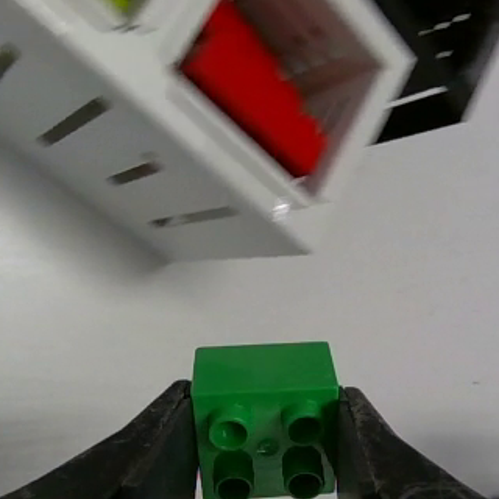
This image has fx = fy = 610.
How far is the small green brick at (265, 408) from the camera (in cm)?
14.4
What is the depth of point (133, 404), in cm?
34.1
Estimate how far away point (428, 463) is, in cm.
9.5
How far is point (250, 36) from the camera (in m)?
0.258
